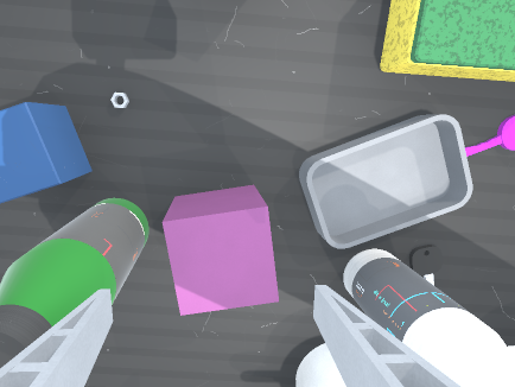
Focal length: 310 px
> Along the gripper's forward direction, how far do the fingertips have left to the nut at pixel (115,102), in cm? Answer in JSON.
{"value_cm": 10.1}
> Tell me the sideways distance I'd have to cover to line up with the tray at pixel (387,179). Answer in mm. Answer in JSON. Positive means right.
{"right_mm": 123}
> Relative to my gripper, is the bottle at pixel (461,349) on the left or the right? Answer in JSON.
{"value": "right"}
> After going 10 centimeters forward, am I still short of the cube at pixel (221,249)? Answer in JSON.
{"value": false}
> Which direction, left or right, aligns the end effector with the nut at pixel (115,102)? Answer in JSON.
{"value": "left"}
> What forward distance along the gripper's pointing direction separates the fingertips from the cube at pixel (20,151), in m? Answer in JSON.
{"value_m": 0.059}
